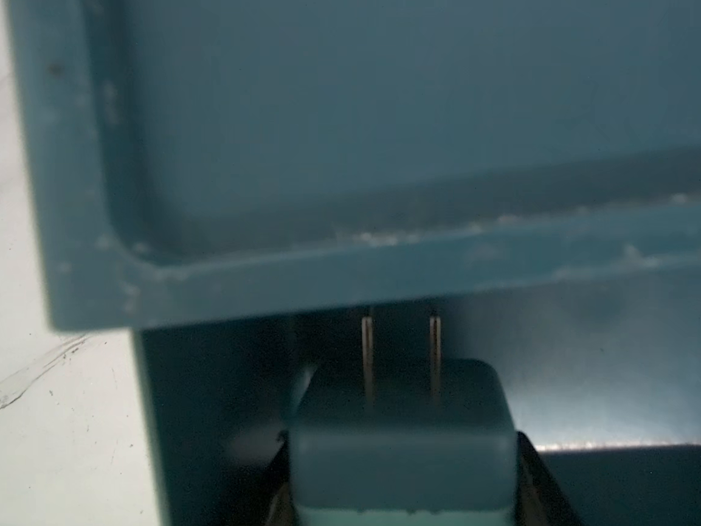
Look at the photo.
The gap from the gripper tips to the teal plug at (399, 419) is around 3 centimeters.
